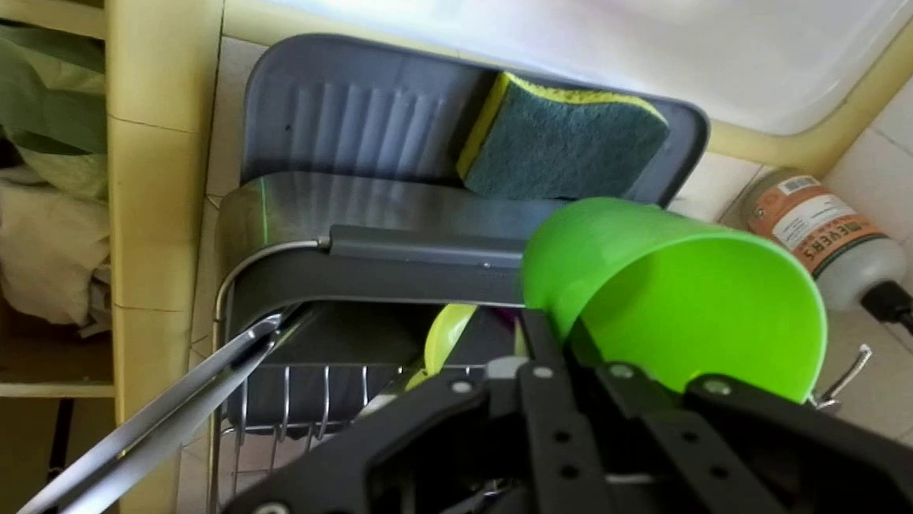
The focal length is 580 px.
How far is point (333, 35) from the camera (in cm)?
28.9
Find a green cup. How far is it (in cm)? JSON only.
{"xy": [704, 308], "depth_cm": 19.2}
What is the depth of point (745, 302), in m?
0.176
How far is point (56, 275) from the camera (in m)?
0.580
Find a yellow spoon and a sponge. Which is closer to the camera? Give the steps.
Yellow spoon: pixel (447, 335), depth ~ 30.4 cm
Sponge: pixel (566, 142), depth ~ 34.5 cm
Comparison: 30.4 < 34.5
Closer to the camera: yellow spoon
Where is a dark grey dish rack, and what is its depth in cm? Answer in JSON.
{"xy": [420, 272], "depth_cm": 29.8}
